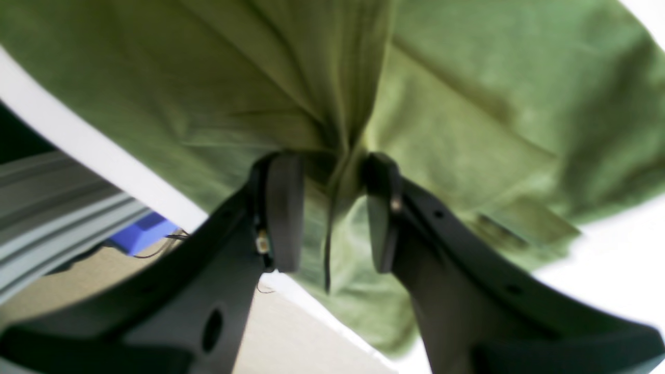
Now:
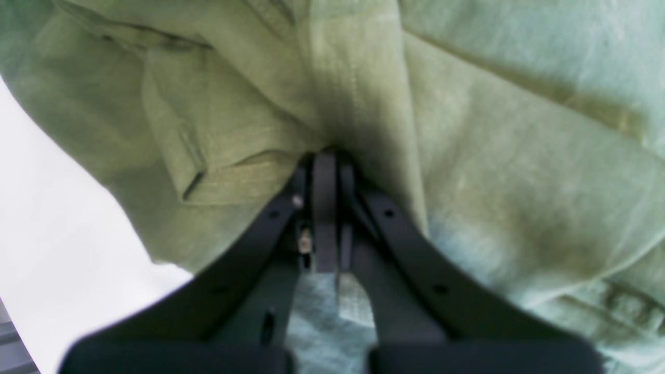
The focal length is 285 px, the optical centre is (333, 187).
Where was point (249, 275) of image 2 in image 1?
on the gripper
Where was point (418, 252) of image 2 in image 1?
on the gripper
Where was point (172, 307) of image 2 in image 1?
on the gripper
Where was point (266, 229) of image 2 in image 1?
on the gripper
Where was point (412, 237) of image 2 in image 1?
on the gripper
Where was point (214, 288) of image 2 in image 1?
on the gripper
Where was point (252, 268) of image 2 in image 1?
on the gripper
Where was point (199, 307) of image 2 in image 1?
on the gripper
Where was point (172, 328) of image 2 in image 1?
on the gripper
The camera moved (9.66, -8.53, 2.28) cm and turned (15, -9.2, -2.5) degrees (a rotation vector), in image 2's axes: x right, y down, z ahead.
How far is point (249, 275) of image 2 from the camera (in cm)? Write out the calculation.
In image 1: it moves with the camera, so can't triangulate
Estimated depth ≈ 6.1 cm
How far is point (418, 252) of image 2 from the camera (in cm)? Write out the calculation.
In image 1: it moves with the camera, so can't triangulate
Estimated depth ≈ 6.8 cm
